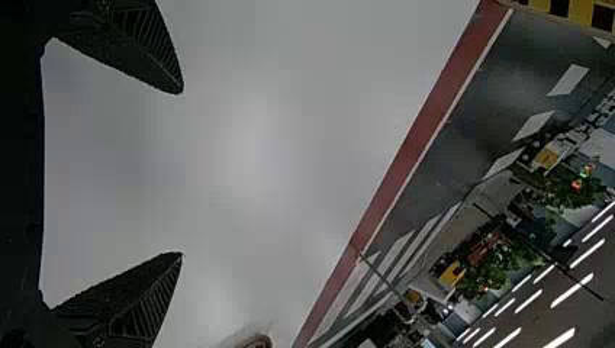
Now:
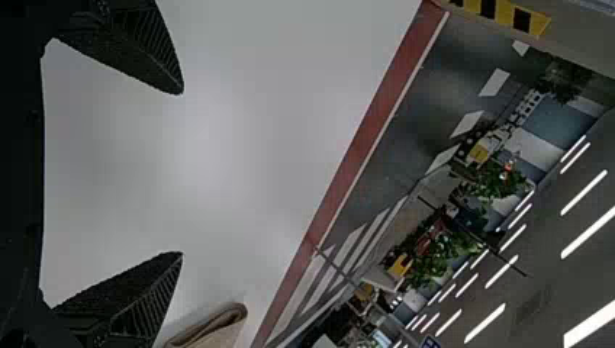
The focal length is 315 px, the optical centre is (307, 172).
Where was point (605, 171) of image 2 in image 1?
out of view
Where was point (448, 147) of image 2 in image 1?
[510, 151]
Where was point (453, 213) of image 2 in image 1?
[514, 223]
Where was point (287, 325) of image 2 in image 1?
[331, 327]
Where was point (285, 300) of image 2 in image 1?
[327, 303]
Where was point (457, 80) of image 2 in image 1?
[523, 79]
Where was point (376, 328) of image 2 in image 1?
[423, 337]
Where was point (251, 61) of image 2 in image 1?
[263, 123]
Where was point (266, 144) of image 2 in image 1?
[286, 192]
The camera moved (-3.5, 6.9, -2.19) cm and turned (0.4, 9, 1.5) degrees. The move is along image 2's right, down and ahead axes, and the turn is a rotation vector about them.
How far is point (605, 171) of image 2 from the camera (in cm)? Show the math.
Same point in image 1: out of view, so can't triangulate
Depth by eye ≈ 638.6 cm
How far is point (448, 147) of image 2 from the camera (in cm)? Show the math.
Same point in image 1: (510, 151)
Lens distortion: small
With the camera's turn undone = (510, 151) rotated by (-0.4, -9, -1.5) degrees = (445, 151)
Shift in y = 151 − 147 = 4 px, too small to triangulate
Depth by eye ≈ 657.1 cm
